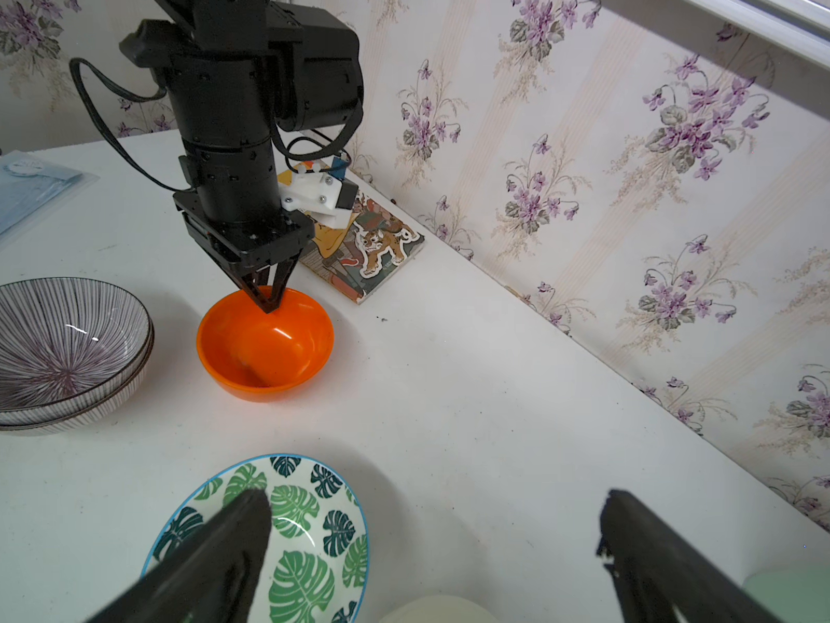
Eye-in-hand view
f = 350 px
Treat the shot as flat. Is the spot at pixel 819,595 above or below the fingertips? Below
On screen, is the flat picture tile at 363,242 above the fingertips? Yes
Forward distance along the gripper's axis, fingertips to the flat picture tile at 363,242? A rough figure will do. 430 millimetres
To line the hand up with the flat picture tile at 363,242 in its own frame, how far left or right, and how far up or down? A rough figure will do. Left by 98 millimetres, down by 57 millimetres
